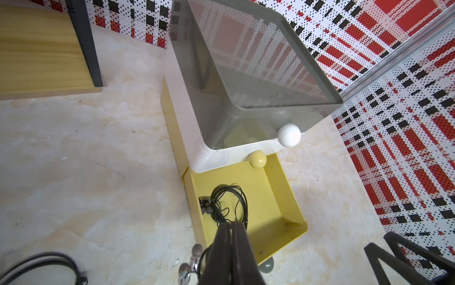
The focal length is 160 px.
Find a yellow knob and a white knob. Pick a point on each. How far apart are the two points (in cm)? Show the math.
Yellow knob: at (256, 157), depth ≈ 24.8 cm
White knob: at (289, 135), depth ≈ 19.1 cm
Gap in the image plane ≈ 4.3 cm
Depth gap = 24.8 - 19.1 = 5.7 cm
Straight-line distance = √(gap in the image plane² + depth gap²) = √(4.3² + 5.7²) = 7.1 cm
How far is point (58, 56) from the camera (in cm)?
29.0
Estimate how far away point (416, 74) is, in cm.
51.8
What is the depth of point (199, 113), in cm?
17.6
